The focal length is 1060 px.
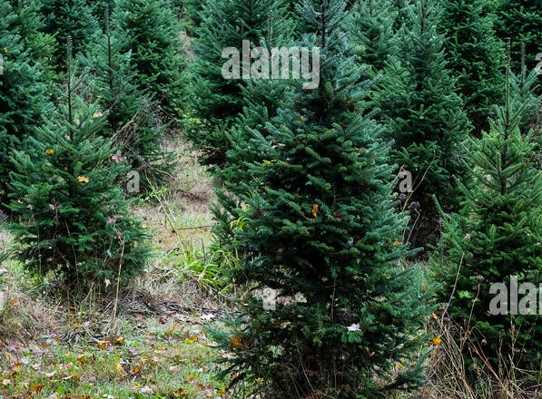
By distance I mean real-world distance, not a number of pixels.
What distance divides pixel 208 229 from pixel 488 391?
4.09 metres

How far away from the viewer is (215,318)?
887cm

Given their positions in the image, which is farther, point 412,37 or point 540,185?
point 412,37

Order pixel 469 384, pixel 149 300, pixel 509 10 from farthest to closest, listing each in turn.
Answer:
pixel 509 10 > pixel 149 300 > pixel 469 384

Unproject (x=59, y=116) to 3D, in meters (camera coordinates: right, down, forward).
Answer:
(-1.78, -0.70, 8.90)

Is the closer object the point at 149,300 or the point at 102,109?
the point at 149,300

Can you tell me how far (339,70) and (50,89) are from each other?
18.9 feet

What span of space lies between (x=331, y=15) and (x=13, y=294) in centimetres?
368

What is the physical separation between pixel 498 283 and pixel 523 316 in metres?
0.27

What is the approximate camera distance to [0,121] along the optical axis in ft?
33.1

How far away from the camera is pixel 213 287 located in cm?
938

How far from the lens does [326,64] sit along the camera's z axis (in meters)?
6.41

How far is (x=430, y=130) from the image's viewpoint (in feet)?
33.0

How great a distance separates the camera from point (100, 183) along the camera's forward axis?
27.9 feet

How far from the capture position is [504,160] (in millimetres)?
7450

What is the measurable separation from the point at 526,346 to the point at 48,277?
3.84m

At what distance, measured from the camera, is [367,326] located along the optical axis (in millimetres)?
6435

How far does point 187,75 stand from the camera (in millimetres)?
12706

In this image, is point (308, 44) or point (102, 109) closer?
point (308, 44)

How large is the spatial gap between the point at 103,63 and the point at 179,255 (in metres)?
2.47

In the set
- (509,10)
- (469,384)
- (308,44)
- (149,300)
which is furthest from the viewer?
(509,10)

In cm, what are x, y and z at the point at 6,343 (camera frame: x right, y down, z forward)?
(-196, 106, 798)

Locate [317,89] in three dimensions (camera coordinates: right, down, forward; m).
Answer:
(0.28, -0.68, 6.45)
